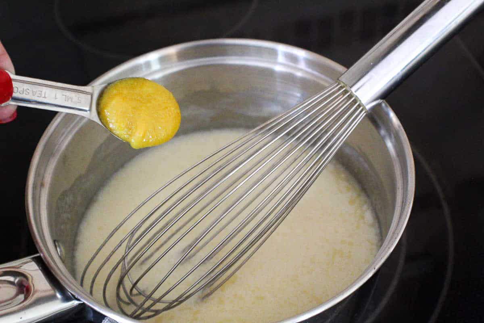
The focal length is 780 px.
### Could you tell me whether the yellow bouillon paste would fit into a gap 6 centimetres wide?
Yes.

